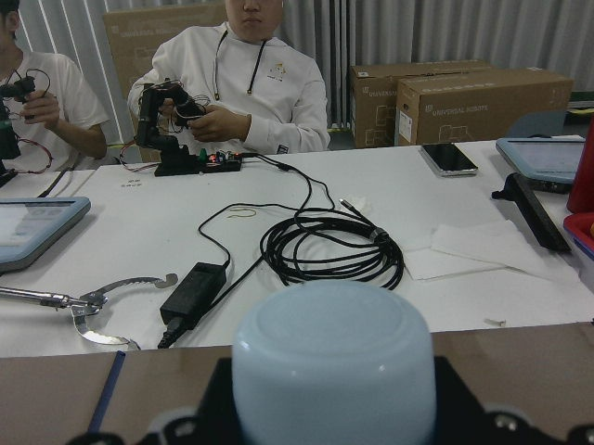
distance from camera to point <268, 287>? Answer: Its depth is about 62.7 centimeters.
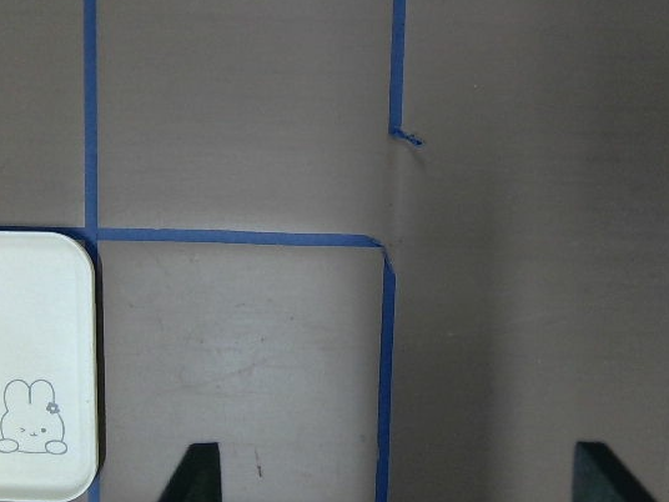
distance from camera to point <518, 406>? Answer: Its depth is about 47.1 centimeters.
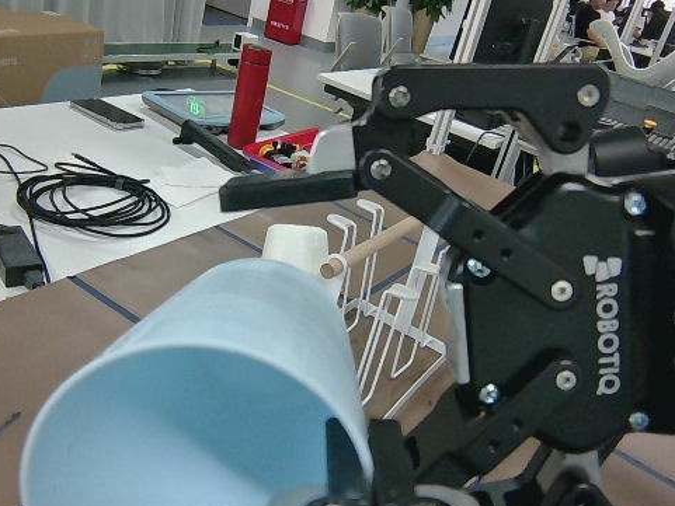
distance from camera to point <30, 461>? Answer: Its depth is about 13.9 centimeters.
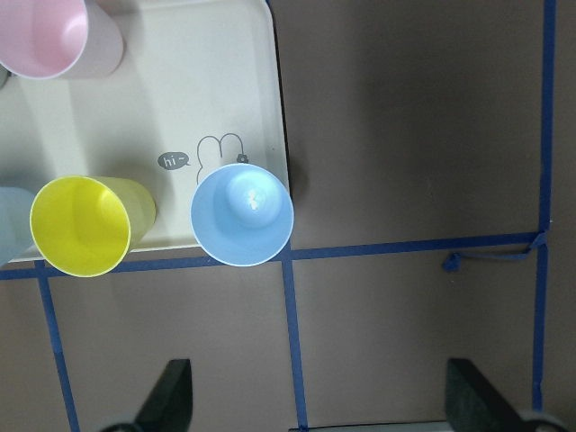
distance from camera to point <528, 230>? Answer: Its depth is about 38.5 centimeters.
